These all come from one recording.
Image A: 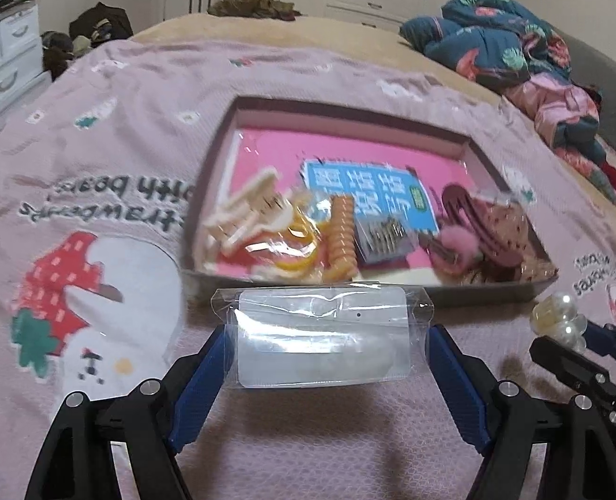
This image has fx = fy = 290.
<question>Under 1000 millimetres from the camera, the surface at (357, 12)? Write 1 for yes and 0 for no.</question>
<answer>0</answer>
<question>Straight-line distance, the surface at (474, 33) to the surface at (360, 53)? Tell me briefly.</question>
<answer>Roughly 605 millimetres.</answer>
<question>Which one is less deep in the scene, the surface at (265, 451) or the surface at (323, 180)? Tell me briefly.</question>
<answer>Looks like the surface at (265, 451).</answer>
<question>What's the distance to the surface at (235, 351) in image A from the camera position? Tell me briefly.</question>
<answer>107 millimetres.</answer>
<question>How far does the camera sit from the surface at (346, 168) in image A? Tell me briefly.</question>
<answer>Roughly 281 millimetres.</answer>
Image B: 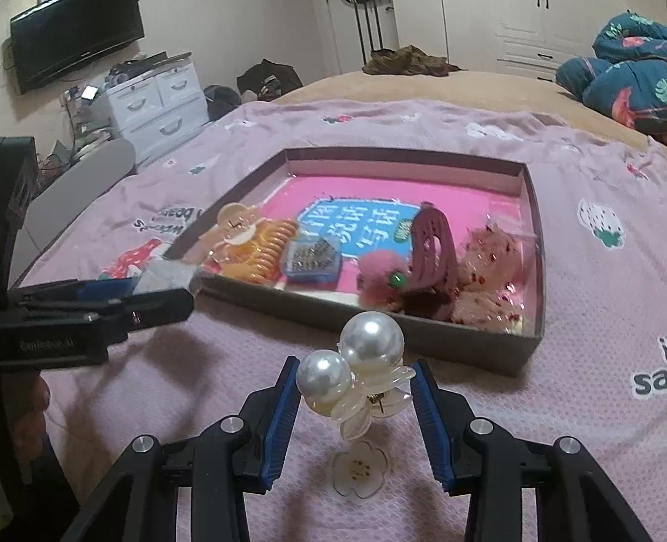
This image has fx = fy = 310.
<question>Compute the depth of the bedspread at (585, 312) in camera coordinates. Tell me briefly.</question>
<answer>165 millimetres or so.</answer>
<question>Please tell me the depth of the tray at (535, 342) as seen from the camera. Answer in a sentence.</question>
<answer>I'd estimate 133 millimetres.</answer>
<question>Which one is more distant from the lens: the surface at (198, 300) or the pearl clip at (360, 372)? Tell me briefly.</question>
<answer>The surface at (198, 300), by depth.</answer>
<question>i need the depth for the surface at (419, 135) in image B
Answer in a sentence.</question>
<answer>Its depth is about 427 millimetres.</answer>
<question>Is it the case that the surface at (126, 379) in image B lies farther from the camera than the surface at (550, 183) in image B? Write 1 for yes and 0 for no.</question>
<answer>0</answer>
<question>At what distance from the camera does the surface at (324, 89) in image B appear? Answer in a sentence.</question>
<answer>It's roughly 1038 millimetres from the lens.</answer>
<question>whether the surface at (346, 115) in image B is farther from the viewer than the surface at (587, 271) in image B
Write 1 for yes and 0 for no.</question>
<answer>1</answer>
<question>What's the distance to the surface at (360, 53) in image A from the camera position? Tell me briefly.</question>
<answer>Close to 686 millimetres.</answer>
